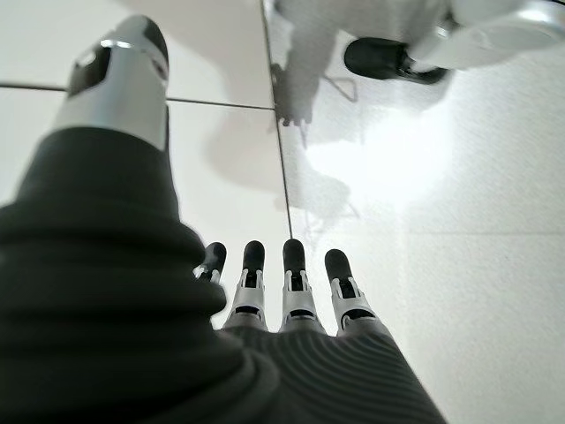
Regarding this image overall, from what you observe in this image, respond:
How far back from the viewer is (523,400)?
24.04 inches

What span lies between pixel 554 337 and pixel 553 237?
0.715ft

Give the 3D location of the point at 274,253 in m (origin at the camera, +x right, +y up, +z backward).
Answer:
(0.019, -0.106, -0.516)

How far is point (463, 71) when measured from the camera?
0.51 metres

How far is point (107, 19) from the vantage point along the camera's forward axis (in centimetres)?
18.6

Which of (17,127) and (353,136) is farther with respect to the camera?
(353,136)

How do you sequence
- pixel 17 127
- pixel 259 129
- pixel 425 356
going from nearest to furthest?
pixel 17 127 < pixel 259 129 < pixel 425 356

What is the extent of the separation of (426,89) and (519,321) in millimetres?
507

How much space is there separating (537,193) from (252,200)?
52.8 cm

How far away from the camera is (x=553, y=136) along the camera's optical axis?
496 mm

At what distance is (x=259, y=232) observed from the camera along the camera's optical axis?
45.0cm

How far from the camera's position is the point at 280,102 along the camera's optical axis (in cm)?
59.0

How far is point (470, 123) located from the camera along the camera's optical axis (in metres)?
0.52

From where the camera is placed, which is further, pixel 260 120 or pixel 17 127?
pixel 260 120

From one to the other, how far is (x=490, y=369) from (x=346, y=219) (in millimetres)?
442

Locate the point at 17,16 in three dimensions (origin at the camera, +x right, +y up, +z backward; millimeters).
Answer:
(-119, 87, -136)

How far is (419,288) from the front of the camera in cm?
60.8

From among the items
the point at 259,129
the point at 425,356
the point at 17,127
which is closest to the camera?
the point at 17,127

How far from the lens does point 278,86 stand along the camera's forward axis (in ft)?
1.92

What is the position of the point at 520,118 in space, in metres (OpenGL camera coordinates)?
(0.452, 0.138, -0.501)

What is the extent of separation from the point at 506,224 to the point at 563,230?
0.09 metres

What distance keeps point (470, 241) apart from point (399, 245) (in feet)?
0.42

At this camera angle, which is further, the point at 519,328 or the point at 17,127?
the point at 519,328
